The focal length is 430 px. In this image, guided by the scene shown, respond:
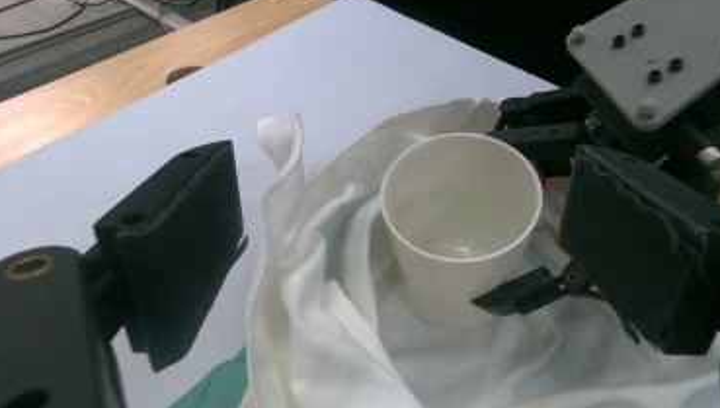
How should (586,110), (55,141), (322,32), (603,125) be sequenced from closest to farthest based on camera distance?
(603,125)
(586,110)
(55,141)
(322,32)

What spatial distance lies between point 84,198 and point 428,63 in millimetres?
349

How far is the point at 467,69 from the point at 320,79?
0.165m

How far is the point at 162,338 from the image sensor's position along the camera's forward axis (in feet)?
0.256

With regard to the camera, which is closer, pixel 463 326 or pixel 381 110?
pixel 463 326

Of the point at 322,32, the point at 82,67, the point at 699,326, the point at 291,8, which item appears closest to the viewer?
the point at 699,326

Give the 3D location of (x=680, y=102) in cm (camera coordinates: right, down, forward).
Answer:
(11.7, -3.7, 15.0)

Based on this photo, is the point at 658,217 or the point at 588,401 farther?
the point at 588,401

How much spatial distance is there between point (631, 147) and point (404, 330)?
153 mm

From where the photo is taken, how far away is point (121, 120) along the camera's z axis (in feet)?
1.168

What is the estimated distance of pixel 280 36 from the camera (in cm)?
46.6

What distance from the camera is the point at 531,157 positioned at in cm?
23.0

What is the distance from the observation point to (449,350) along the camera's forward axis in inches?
9.68

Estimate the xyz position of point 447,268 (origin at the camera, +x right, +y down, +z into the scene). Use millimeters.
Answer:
(41, 30, 196)

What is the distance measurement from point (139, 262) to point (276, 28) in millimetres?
501

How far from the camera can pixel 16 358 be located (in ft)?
0.171

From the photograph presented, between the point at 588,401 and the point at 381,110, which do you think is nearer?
the point at 588,401

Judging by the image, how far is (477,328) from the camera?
0.253 m

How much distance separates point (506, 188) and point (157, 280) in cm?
19.4

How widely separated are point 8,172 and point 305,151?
212 millimetres

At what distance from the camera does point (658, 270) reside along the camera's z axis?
0.237 ft

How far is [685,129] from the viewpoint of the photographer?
0.168m

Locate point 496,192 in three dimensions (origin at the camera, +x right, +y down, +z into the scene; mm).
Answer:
(76, -6, 234)
